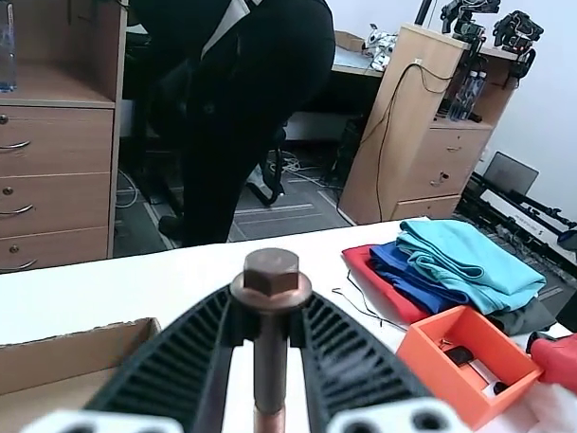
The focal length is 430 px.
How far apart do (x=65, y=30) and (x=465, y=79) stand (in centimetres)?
181.5

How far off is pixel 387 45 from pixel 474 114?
0.630m

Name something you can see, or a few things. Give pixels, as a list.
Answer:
- copper bolt (268, 362)

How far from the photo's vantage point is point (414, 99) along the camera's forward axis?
2103 mm

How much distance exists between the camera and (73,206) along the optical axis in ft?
5.031

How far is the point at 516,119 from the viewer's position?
294.1 centimetres

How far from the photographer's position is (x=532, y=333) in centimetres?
53.6

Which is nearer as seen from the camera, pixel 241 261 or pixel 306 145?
pixel 241 261

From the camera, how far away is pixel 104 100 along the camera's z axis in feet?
4.657

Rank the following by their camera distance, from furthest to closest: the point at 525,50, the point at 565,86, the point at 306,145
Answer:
1. the point at 306,145
2. the point at 565,86
3. the point at 525,50

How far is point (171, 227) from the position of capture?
1.927 meters

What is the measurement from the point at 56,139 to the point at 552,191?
2.834 m

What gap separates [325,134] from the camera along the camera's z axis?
3.362 m

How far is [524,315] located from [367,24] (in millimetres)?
2950

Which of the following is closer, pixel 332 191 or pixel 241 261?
pixel 241 261

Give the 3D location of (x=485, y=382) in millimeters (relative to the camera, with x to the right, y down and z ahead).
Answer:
(216, 182, 470)

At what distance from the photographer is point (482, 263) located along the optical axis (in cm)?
57.9

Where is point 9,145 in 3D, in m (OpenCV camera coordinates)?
(-0.860, -0.219, 1.324)
